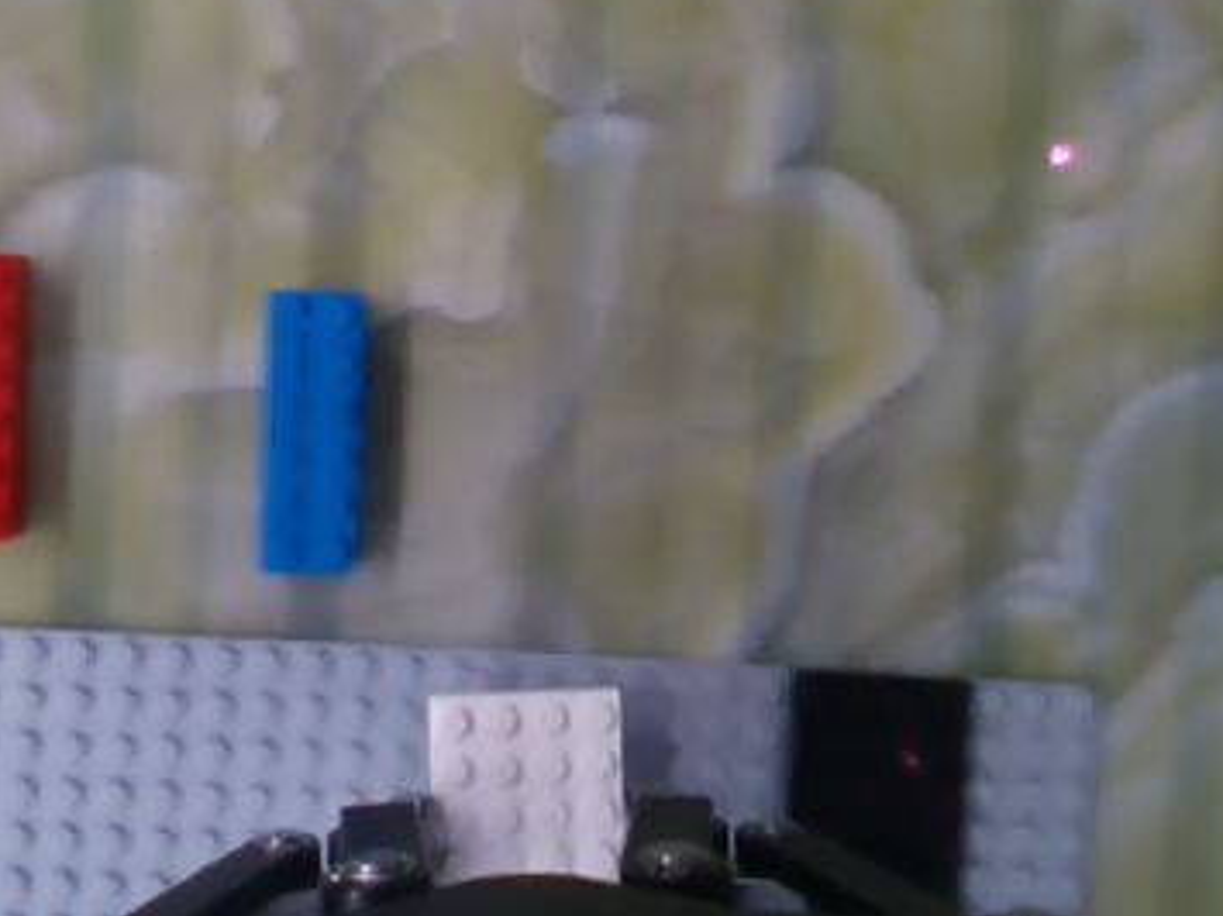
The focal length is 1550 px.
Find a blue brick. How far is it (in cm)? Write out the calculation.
Location: (318, 318)
Endpoints: (310, 574), (317, 295)
Span in the image = sqrt((317 - 310)^2 + (574 - 295)^2) = 279 px
True span ≈ 4.6 cm
Depth = focal length * true span / span in the image = 1550 * 4.6 / 279 = 25.6 cm
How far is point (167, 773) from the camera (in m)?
0.27
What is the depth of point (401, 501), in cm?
27.0
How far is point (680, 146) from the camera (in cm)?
27.1
